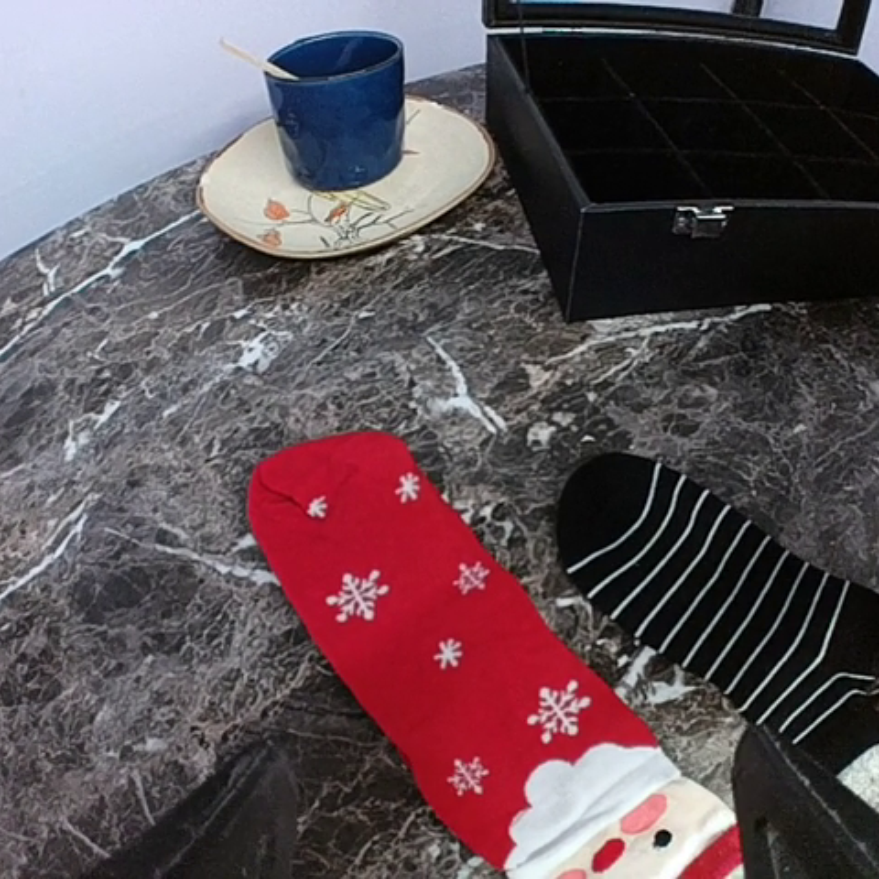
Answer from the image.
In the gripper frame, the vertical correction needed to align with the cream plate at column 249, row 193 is 3.3 inches up.
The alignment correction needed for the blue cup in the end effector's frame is 3.9 inches left and 5.0 inches up.
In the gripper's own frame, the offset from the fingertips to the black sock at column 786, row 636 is 4.7 inches right, 3.5 inches down and 4.9 inches forward.
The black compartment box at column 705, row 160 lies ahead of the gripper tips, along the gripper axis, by 12.8 inches.
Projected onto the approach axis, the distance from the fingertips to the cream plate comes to 14.0 inches.
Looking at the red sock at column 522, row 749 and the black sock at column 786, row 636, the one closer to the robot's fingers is the red sock.
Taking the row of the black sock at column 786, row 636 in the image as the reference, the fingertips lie below it.
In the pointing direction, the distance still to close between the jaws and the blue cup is 12.8 inches.
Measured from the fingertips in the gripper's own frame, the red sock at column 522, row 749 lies 0.2 inches right, 4.2 inches down and 3.4 inches forward.
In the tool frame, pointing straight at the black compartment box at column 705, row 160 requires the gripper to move up.
